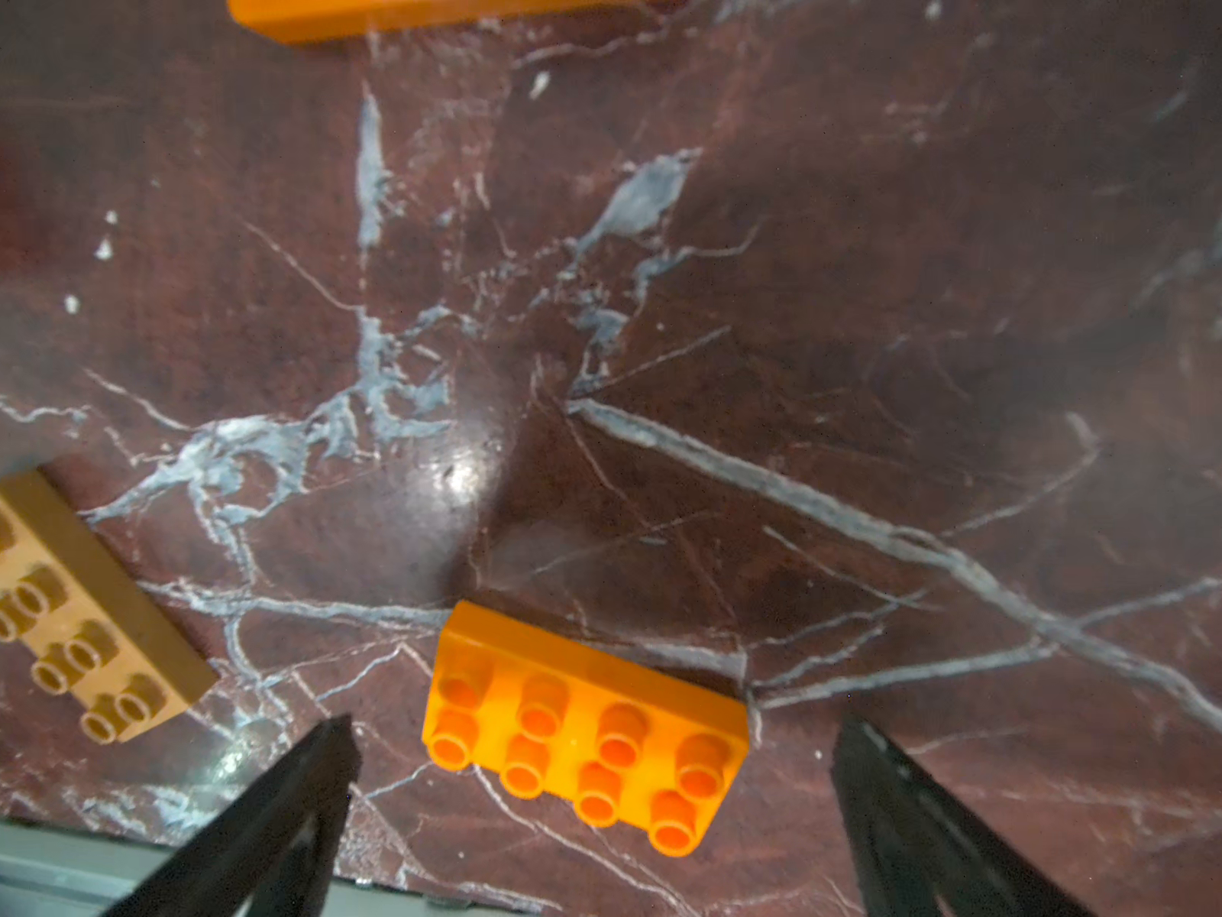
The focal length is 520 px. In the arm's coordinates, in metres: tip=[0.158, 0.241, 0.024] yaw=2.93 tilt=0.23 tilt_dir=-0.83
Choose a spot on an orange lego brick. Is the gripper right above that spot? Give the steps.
Orange lego brick: pixel (583, 729)
Going straight down, the gripper lands at: (600, 712)
Gap right in the picture: about -0.004 m
Gap up in the picture: about -0.005 m
Picture right, in the arm's axes = (cos(yaw), sin(yaw)) = (cos(2.93), sin(2.93)) = (-0.978, 0.210)
Picture up, in the arm's axes = (-sin(yaw), cos(yaw)) = (-0.210, -0.978)
Move = gap right * picture right + gap up * picture up = -0.004 * (-0.978, 0.210) + (-0.005) * (-0.210, -0.978) = (0.005, 0.004) m
Target = tip + move = (0.158, 0.241) + (0.005, 0.004) = (0.163, 0.245) m
Length of the move = sqrt(0.005^2 + 0.004^2) = 0.006 m
Lined up (within 0.02 m)? 0.006 < 0.02, so yes
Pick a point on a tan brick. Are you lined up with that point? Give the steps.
Tan brick: pixel (69, 604)
Going straight down, the gripper lands at: (600, 712)
Gap right in the picture: about -0.127 m
Gap up in the picture: about 0.006 m
Picture right, in the arm's axes = (cos(yaw), sin(yaw)) = (cos(2.93), sin(2.93)) = (-0.978, 0.210)
Picture up, in the arm's axes = (-sin(yaw), cos(yaw)) = (-0.210, -0.978)
Move = gap right * picture right + gap up * picture up = -0.127 * (-0.978, 0.210) + 0.006 * (-0.210, -0.978) = (0.123, -0.033) m
Target = tip + move = (0.158, 0.241) + (0.123, -0.033) = (0.281, 0.208) m
Length of the move = sqrt(0.123^2 + (-0.033)^2) = 0.127 m
Lined up (within 0.02 m)? 0.127 >= 0.02, so no
